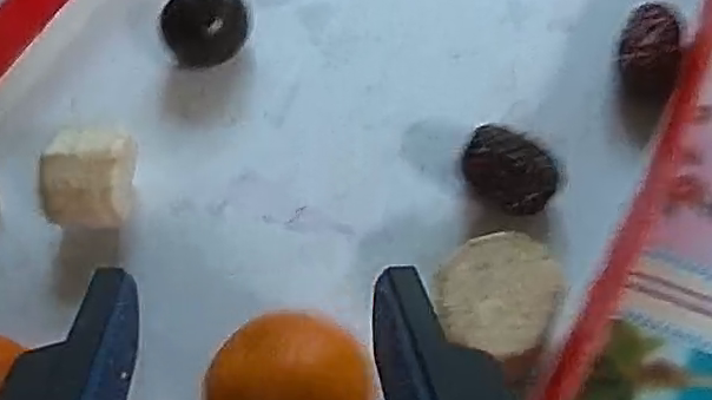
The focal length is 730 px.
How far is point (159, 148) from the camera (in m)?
0.220
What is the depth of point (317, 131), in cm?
21.0
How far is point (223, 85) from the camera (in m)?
0.229
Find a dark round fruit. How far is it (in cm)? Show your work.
Position in the image: (202, 21)
Edge pixels: (165, 45), (247, 4)
Size in pixels = √((247 - 165)² + (45 - 4)²) = 92 px
Real size ≈ 2.9 cm
Depth = focal length × real size / size in pixels = 730 × 2.9 / 92 = 23.0 cm
